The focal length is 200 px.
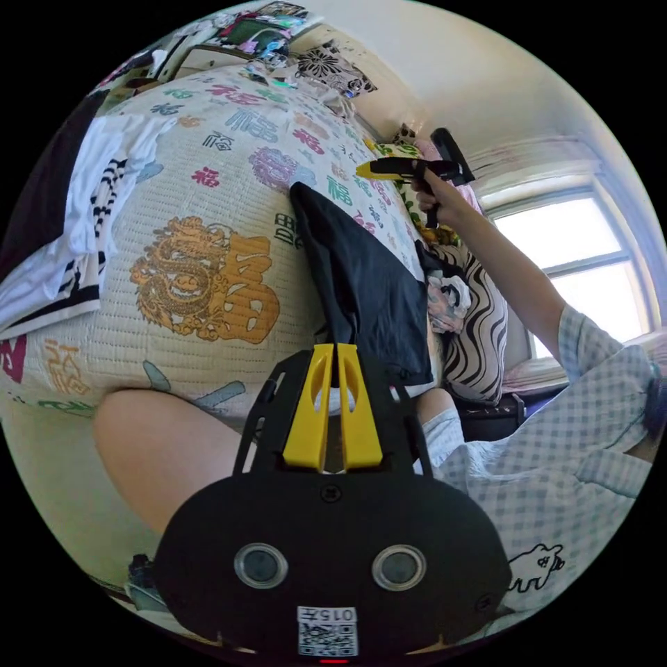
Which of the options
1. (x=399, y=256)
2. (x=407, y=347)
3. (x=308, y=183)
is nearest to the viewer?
(x=308, y=183)

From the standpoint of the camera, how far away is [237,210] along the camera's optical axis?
0.792 feet

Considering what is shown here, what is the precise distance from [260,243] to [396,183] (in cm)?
129.2

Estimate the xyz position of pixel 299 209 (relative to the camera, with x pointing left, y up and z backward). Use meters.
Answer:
(0.070, 0.245, -0.316)

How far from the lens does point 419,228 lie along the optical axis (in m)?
1.106

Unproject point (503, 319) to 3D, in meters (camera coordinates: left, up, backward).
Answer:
(-0.888, 0.105, -0.815)

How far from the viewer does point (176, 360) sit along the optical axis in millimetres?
158

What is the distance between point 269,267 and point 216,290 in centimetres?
9.4

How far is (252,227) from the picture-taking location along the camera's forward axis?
25.7 centimetres

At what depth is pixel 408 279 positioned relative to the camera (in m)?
0.598

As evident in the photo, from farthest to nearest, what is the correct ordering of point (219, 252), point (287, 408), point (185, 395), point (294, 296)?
point (294, 296), point (219, 252), point (185, 395), point (287, 408)

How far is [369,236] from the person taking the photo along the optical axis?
0.453 meters

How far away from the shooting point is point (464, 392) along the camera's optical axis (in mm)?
740

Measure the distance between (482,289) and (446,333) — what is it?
319 millimetres

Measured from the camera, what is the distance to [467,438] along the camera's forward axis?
0.662 m

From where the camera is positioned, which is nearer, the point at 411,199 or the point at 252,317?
the point at 252,317

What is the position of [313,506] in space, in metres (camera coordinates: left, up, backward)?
(0.007, -0.046, -0.042)

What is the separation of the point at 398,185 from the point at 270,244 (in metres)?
1.285

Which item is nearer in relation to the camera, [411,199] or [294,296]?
[294,296]

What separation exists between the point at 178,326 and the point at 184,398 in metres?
0.076

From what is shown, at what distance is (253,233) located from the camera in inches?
10.17

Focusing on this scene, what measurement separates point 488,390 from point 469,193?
136.1 centimetres

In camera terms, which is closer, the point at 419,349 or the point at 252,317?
the point at 252,317
